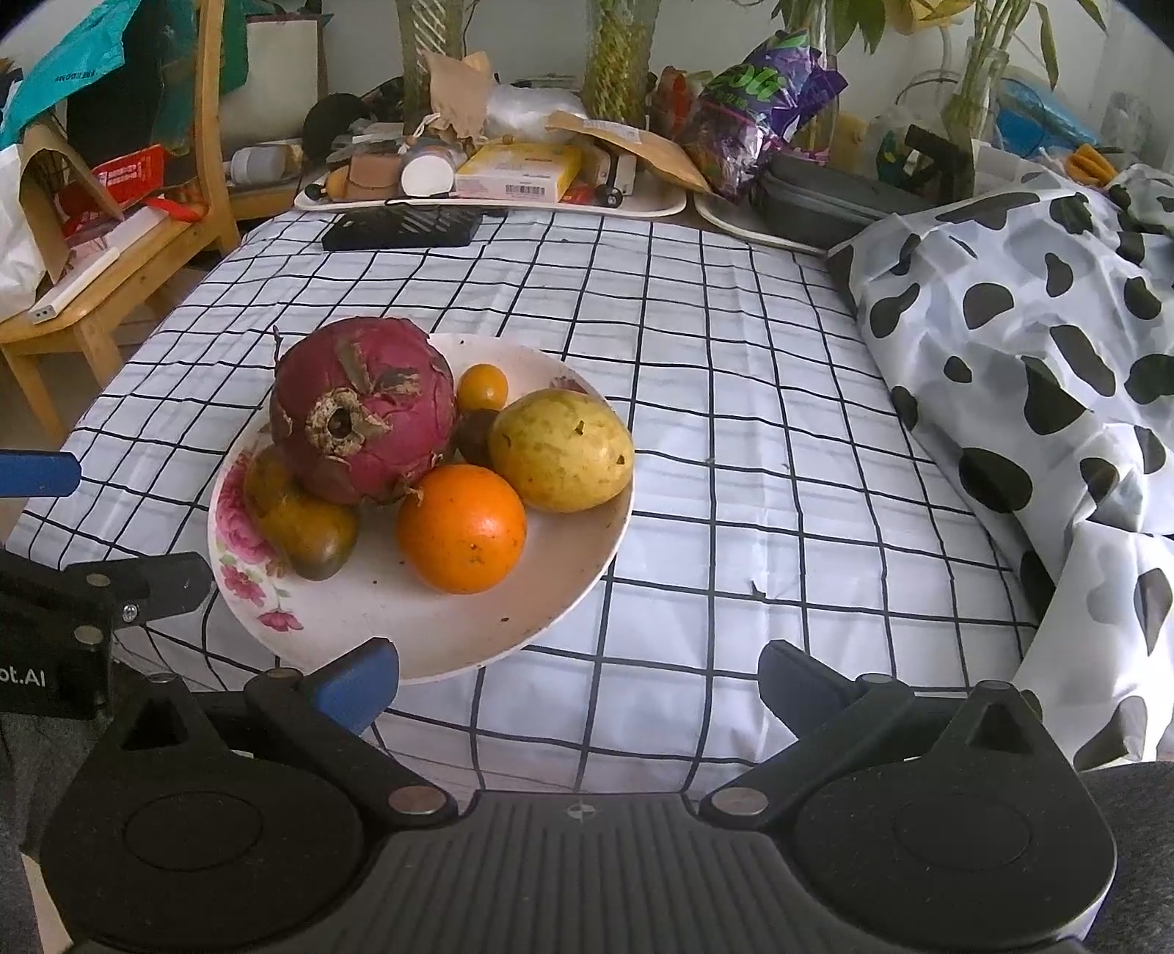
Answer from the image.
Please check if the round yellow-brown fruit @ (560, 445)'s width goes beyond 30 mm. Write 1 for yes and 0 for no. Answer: 1
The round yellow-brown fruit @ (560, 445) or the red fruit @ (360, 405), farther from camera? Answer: The more distant is the round yellow-brown fruit.
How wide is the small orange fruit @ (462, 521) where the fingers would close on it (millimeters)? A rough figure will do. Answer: 49 mm or so.
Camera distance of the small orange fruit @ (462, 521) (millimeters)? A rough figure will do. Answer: It's 201 mm away.
